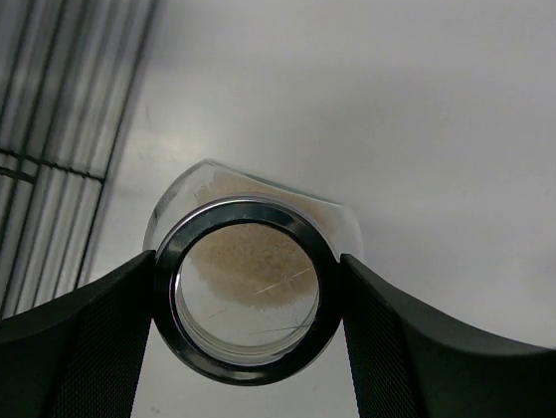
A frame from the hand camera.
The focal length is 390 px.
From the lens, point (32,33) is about 343 mm away.
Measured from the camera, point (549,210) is 415 mm away.
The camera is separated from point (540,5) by 397 mm.
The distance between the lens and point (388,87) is 385 mm.
